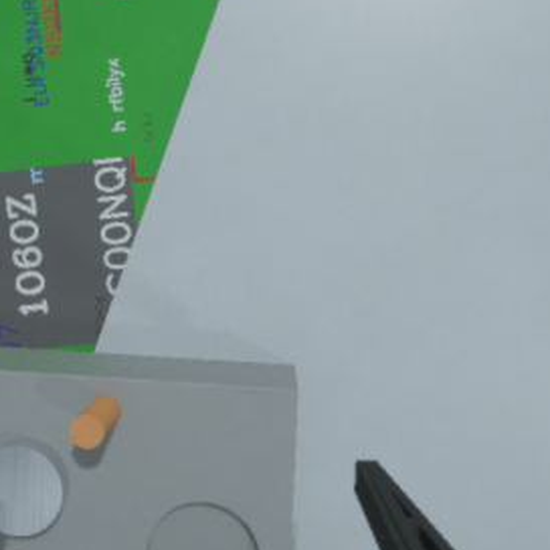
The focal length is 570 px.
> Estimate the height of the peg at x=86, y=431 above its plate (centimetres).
1.9 cm
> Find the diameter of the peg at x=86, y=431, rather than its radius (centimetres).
1.1 cm
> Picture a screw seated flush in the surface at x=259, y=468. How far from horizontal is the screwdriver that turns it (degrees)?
90 degrees
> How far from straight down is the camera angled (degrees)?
6 degrees
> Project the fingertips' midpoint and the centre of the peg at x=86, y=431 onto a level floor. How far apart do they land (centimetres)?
3.0 cm
